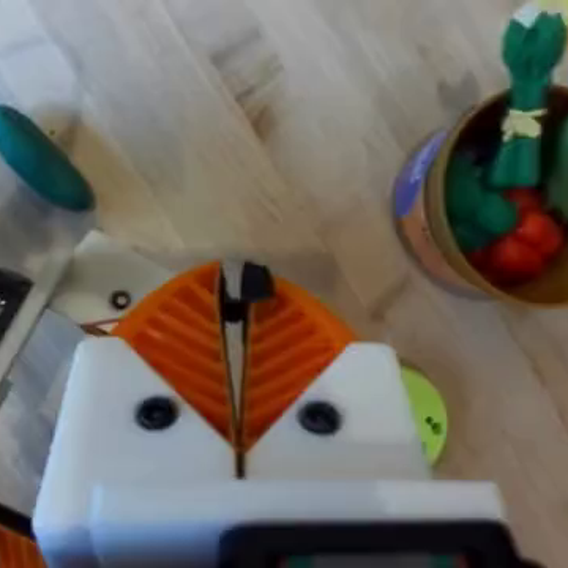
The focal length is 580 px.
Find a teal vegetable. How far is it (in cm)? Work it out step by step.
Location: (38, 152)
Endpoints: (20, 179), (55, 143)
Apparent size = sqrt((55 - 20)**2 + (179 - 143)**2) = 50 px
Real size ~ 3.5 cm
Depth = focal length * real size / apparent size = 580 * 3.5 / 50 = 40.6 cm
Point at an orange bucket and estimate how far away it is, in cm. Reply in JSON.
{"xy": [535, 196], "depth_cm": 40.5}
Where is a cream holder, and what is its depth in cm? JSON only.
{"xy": [101, 292], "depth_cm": 25.3}
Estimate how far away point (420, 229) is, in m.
0.396
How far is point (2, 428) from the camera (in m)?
0.417
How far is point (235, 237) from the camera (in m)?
0.441
